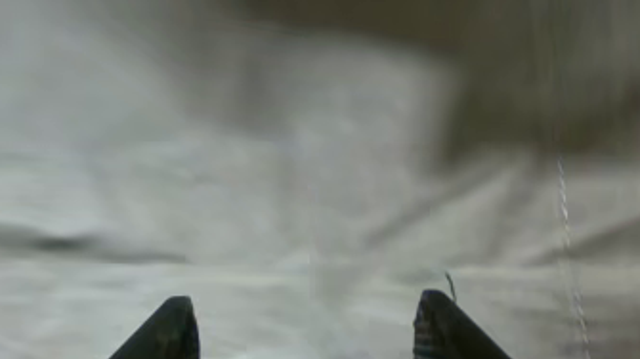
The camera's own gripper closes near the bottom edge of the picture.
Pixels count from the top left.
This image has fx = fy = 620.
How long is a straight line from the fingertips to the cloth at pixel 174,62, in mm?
53 mm
